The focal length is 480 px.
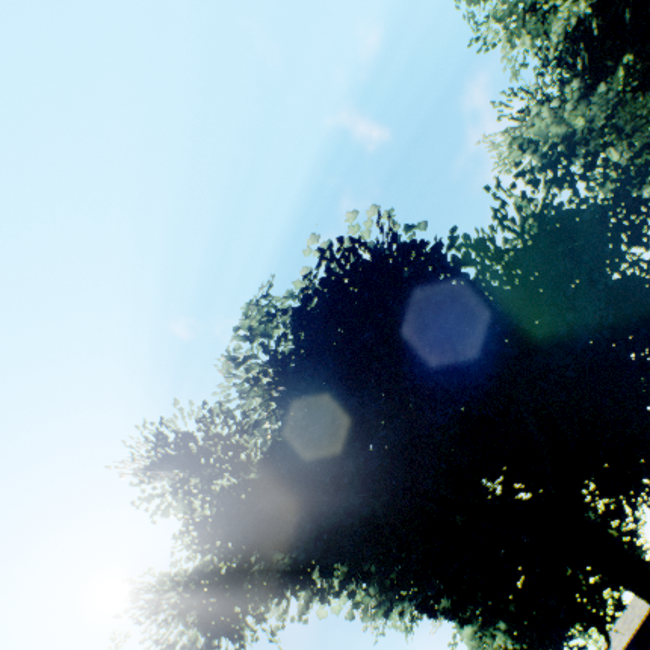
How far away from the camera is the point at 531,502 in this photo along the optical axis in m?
25.0

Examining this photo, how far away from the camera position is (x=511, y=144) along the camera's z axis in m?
40.7

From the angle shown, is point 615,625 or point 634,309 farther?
point 615,625

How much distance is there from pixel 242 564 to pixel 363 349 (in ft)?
29.4

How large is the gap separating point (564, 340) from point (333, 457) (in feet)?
36.8

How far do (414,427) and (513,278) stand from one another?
8830mm

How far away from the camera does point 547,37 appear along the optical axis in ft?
111

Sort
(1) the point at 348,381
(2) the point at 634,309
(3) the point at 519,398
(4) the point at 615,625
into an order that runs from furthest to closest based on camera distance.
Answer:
(4) the point at 615,625
(2) the point at 634,309
(1) the point at 348,381
(3) the point at 519,398

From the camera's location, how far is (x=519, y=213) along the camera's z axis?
67.5 feet

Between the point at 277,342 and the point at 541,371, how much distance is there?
12126mm

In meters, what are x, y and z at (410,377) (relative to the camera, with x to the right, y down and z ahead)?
(2.93, 1.84, 16.22)

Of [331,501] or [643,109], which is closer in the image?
[331,501]

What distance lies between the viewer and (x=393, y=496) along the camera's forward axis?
1859cm

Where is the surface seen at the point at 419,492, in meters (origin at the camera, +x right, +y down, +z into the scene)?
(3.91, 6.98, 19.12)

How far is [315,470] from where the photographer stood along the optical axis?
65.5ft

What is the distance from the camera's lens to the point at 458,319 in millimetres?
16068

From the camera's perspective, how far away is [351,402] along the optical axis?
17.6m

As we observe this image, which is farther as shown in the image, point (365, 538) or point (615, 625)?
point (615, 625)

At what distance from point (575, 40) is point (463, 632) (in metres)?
38.5

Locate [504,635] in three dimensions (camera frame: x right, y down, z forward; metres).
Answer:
(8.90, 15.54, 21.76)

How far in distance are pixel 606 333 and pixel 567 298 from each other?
2.31 metres

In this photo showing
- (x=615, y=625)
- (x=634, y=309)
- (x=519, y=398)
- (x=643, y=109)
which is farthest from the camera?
(x=615, y=625)

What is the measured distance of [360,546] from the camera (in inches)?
695
